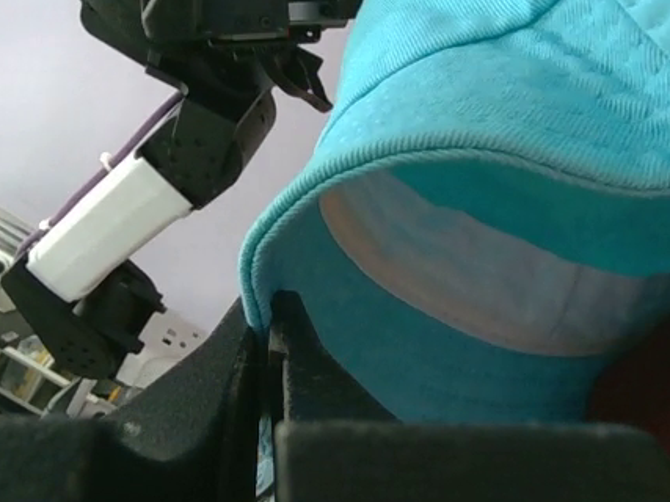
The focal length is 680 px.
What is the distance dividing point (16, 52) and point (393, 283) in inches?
31.50

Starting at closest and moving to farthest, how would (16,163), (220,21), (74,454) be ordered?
(74,454)
(220,21)
(16,163)

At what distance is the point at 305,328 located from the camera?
11.7cm

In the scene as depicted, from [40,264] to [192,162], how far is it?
0.637ft

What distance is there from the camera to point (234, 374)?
9.6 centimetres

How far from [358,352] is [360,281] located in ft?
0.06

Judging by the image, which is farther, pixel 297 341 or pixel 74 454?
pixel 297 341

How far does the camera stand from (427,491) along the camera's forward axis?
0.108 ft

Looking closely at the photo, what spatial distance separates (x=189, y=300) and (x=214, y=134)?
1.991ft

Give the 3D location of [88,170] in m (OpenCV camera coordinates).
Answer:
(-0.334, -0.110, 0.892)

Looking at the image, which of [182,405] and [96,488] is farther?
[182,405]

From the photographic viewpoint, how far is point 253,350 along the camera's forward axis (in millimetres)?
109

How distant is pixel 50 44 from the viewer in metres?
0.80

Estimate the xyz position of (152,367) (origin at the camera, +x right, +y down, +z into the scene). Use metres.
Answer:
(-0.160, 0.102, 0.590)

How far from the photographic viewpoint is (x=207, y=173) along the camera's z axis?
41.4 centimetres

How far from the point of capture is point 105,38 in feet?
1.25

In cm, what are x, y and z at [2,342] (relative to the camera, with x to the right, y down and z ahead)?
(-43.6, 12.0, 86.5)

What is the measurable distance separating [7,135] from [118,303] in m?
0.46

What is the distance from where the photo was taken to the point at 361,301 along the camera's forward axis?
0.18 meters

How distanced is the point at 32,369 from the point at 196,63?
174.38 inches

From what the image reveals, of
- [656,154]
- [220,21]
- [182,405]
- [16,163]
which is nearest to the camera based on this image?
[182,405]

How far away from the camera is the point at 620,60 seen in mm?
123

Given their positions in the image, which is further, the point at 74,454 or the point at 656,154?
the point at 656,154
